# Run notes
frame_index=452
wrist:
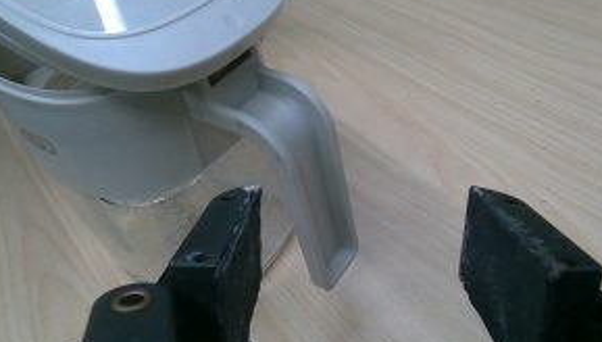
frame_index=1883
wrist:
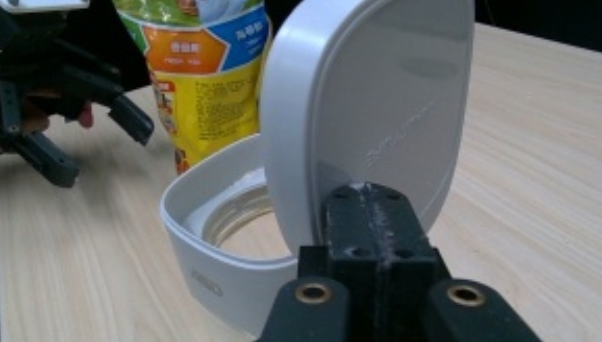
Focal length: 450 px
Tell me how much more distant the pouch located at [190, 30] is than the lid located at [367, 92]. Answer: about 6 inches
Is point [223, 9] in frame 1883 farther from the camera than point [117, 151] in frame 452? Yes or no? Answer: yes
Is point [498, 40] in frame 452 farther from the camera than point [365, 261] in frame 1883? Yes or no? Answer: yes
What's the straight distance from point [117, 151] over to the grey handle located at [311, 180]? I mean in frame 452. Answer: about 2 inches
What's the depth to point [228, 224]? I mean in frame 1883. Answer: about 8 inches
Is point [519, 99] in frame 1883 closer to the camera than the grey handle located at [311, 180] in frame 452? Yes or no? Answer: no
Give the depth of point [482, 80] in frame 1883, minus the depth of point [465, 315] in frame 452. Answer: 12 inches
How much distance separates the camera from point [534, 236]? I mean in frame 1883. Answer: about 11 inches
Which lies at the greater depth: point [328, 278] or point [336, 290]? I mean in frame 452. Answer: point [336, 290]
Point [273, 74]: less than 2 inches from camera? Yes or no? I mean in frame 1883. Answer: no
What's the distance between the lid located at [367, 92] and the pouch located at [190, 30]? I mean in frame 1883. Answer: about 8 inches
